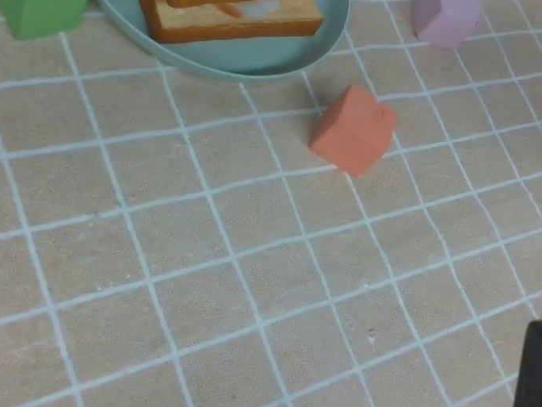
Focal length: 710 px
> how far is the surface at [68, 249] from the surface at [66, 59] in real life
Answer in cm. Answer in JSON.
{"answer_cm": 10.7}
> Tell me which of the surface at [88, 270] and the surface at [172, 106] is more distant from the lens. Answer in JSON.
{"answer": "surface at [172, 106]"}
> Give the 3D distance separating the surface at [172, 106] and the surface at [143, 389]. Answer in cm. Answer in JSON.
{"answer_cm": 15.6}
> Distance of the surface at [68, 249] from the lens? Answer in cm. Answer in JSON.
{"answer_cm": 34.5}
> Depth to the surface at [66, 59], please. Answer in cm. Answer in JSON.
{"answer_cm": 38.6}
